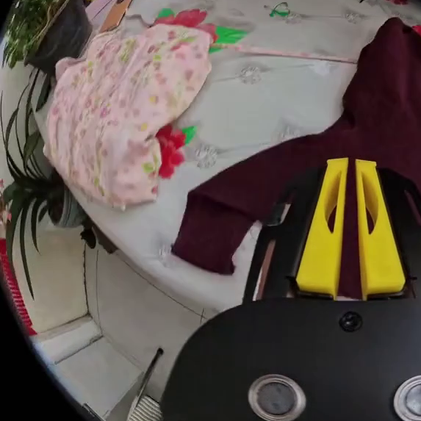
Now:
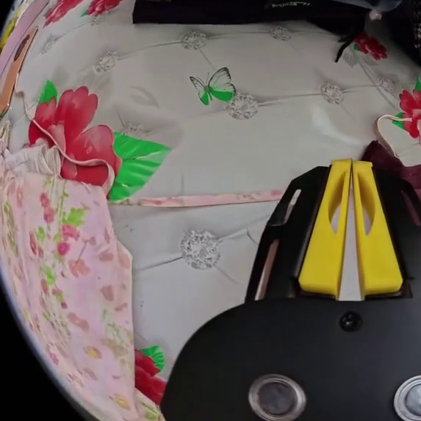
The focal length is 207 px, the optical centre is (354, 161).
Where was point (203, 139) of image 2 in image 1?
[267, 31]
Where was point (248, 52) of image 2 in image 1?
out of view
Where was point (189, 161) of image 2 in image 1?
[257, 39]
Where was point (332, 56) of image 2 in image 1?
[358, 0]
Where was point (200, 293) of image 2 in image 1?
[240, 98]
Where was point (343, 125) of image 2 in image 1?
[357, 34]
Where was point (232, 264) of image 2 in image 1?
[265, 86]
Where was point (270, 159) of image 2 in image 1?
[303, 42]
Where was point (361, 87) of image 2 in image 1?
[378, 18]
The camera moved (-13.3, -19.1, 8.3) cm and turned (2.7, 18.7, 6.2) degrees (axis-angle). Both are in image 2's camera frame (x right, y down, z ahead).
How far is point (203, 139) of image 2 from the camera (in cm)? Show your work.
Same point in image 1: (267, 31)
Lens distortion: too large to triangulate
Depth: about 18.7 cm
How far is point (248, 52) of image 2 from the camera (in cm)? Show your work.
Same point in image 1: out of view, so can't triangulate
Depth: about 24.7 cm
